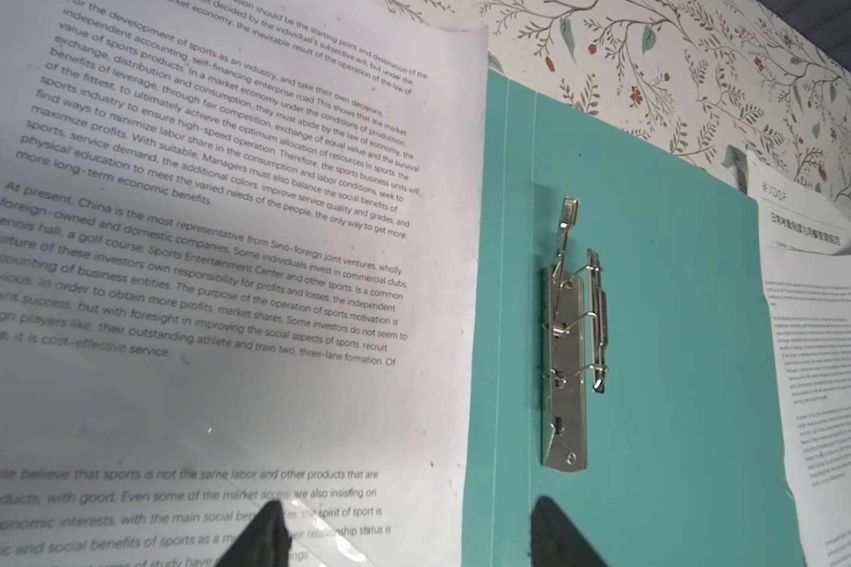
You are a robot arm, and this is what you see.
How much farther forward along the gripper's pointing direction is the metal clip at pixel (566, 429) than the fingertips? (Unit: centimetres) The axial distance from the jaws to the metal clip at pixel (566, 429) is 9.3 cm.
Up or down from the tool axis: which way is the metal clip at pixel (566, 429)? To aim directly at the metal clip at pixel (566, 429), the end effector must shift, in its own frame, down.
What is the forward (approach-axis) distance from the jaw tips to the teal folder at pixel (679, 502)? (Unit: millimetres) Projected onto the approach axis, the distance from the fingertips to the teal folder at pixel (679, 502) comes to 96 mm.
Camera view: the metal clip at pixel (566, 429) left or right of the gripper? To center on the metal clip at pixel (566, 429), the arm must translate right.
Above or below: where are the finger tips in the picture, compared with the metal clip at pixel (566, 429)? In the picture, the finger tips are below the metal clip at pixel (566, 429).
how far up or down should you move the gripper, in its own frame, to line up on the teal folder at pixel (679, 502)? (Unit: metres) The up/down move of the end effector in its own frame that lines it up with the teal folder at pixel (679, 502) is 0.121 m down.
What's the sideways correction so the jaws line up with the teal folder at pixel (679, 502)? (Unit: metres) The side offset from the fingertips to the teal folder at pixel (679, 502) works out to 0.160 m right.
